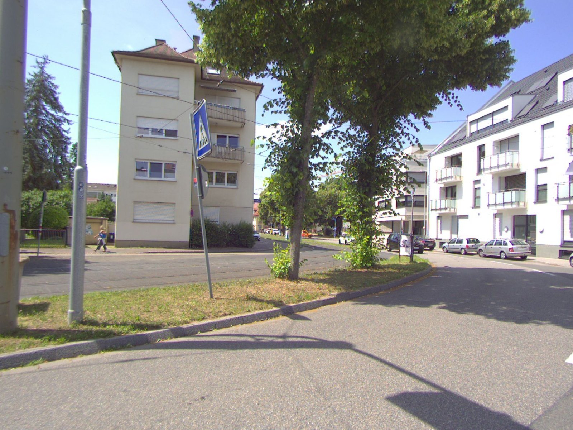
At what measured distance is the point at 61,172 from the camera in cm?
4089

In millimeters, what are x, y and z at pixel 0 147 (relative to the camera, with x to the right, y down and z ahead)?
(-3278, -746, 3860)

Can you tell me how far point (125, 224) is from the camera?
2481 centimetres

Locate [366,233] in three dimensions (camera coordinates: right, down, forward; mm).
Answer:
(2693, 607, 12199)

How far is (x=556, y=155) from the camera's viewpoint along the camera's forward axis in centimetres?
2602

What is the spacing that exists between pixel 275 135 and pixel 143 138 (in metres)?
19.8

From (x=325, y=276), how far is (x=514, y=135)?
2870 centimetres

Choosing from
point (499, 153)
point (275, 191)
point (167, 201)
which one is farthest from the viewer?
point (499, 153)

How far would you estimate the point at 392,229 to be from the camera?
176 feet

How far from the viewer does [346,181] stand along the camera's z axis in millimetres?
13309

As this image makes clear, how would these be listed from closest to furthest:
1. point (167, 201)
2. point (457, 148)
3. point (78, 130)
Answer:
1. point (78, 130)
2. point (167, 201)
3. point (457, 148)

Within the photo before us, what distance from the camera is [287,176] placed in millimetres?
8603

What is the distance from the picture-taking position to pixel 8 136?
3908mm

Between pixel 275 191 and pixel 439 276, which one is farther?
pixel 439 276

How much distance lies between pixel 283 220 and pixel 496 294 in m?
5.11

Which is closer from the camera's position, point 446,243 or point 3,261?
point 3,261

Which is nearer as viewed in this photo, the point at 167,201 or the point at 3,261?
the point at 3,261

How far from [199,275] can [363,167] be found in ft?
21.8

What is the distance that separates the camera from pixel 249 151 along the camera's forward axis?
30.2 metres

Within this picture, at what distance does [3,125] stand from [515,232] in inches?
1369

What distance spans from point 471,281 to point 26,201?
1548 inches

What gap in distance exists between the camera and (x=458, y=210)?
36263 millimetres

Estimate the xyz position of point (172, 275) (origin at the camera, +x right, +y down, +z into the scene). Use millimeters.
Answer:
(-3610, 1829, 10889)
